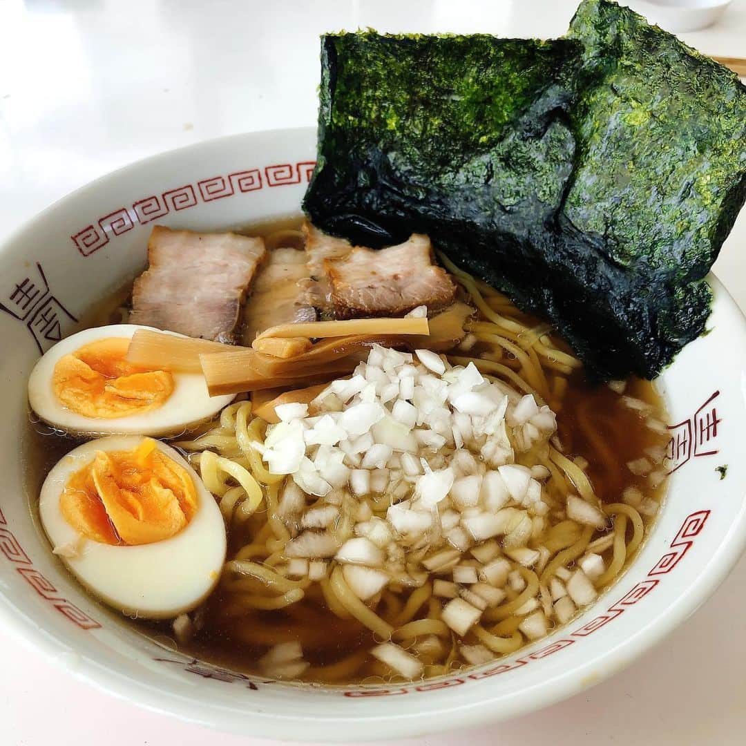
Answer this for the image: the orange egg yolk at <130, 496> closer to the camera than the chashu pork slice at <195, 282>? Answer yes or no.
Yes
the camera and the boiled egg half at <115, 388> more than 14 centimeters apart? Answer yes or no.
Yes
Let me know the depth of the white egg white at <143, 423>.
Approx. 27.7 centimeters
distance camera the spot at <313, 409>
Approx. 27.9 centimeters
Check whether the distance from the camera to the spot at <423, 107> is below 56 centimeters. Answer yes or no.
Yes
